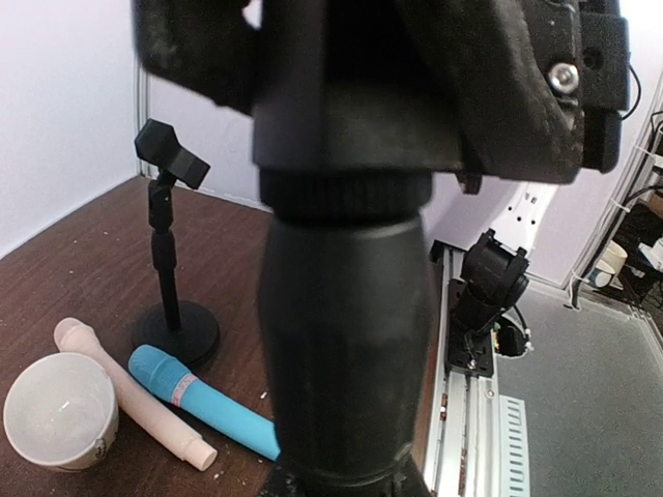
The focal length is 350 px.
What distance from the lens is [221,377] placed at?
35.6cm

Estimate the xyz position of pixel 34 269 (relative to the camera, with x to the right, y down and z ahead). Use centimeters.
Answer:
(-48.3, 1.7, 40.6)

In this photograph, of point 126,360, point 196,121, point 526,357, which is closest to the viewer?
point 126,360

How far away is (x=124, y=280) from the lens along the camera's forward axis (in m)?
0.441

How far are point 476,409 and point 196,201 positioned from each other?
2.008 ft

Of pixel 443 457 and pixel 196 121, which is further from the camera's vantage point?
pixel 196 121

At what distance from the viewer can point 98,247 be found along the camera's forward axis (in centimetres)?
48.3

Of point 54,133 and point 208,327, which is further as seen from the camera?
point 54,133

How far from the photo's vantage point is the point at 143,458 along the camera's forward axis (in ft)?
0.843

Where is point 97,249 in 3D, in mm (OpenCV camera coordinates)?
(-399, -16, 481)

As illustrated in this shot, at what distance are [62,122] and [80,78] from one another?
0.307ft

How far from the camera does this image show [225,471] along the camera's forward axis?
0.885 ft

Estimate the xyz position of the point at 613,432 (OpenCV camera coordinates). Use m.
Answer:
(0.388, 0.246, 0.347)

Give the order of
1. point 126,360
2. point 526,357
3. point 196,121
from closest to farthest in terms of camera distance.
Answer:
point 126,360, point 526,357, point 196,121

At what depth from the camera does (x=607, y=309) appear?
23.65 inches

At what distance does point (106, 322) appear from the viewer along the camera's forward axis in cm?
37.3

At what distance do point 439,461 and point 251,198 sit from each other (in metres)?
0.623

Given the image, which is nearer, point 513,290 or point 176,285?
point 513,290

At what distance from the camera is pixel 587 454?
1.051 feet

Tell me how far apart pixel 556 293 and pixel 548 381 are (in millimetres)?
253

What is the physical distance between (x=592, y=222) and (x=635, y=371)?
29.7 cm

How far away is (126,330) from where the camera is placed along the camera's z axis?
0.373 m

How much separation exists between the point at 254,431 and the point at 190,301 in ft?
0.665
